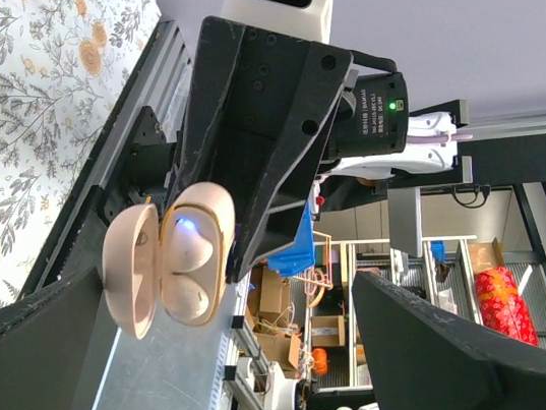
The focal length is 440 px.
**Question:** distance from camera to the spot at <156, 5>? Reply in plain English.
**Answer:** It's roughly 677 millimetres from the lens.

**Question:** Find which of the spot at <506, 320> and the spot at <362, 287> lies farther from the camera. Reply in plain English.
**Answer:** It would be the spot at <506, 320>.

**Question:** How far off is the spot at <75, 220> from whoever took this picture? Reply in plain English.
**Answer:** The depth is 444 millimetres.

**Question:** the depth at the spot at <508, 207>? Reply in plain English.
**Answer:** 4491 millimetres, roughly.

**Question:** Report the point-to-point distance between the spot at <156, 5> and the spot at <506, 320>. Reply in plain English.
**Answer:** ~4069 millimetres

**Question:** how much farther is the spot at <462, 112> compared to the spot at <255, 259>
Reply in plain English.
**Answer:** About 314 millimetres.

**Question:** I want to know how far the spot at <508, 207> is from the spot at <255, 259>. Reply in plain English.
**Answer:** Around 4870 millimetres, point to point.

